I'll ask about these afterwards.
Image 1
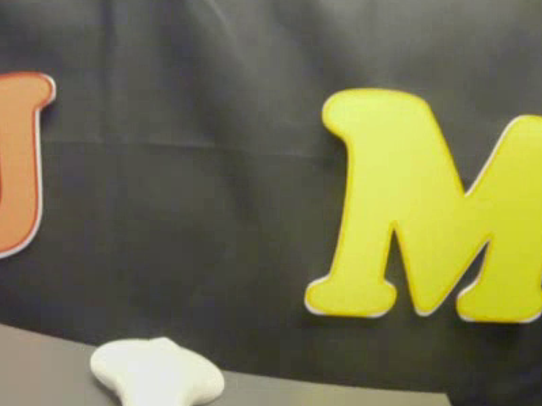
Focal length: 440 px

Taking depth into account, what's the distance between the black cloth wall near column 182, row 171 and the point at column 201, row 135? 5.7 cm
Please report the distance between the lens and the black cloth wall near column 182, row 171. 53.7 cm
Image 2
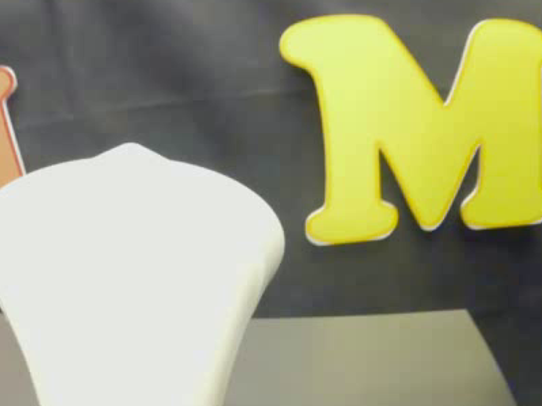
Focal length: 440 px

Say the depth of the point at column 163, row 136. 56.5 cm
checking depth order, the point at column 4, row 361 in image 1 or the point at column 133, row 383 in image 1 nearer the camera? the point at column 133, row 383 in image 1
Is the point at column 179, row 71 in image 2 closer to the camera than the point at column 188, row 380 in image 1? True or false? false
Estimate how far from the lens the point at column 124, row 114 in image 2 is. 54.7 cm
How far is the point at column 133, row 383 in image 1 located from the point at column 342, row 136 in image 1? 37.1 cm
